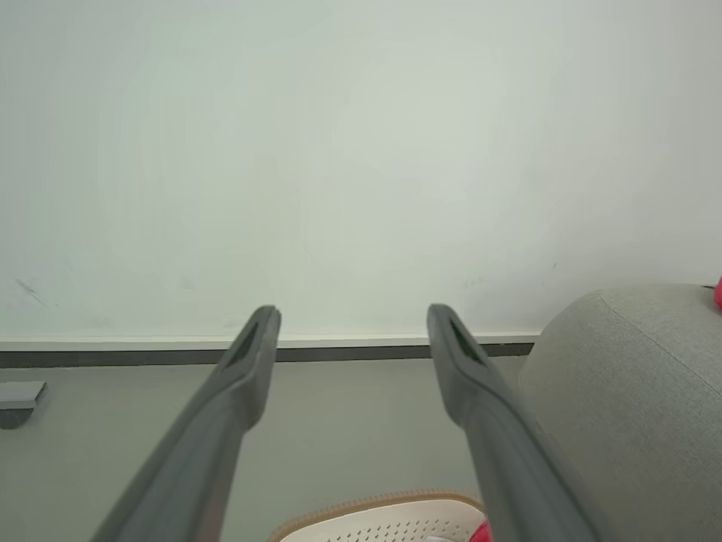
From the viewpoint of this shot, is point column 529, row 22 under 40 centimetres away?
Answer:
Nope
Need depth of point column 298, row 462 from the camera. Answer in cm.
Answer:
About 59.5 centimetres.
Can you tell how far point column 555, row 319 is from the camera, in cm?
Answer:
Depth: 62.2 centimetres.
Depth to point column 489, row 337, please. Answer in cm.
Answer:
Somewhere near 87.8 centimetres.
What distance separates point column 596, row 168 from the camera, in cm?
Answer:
Roughly 72.4 centimetres.
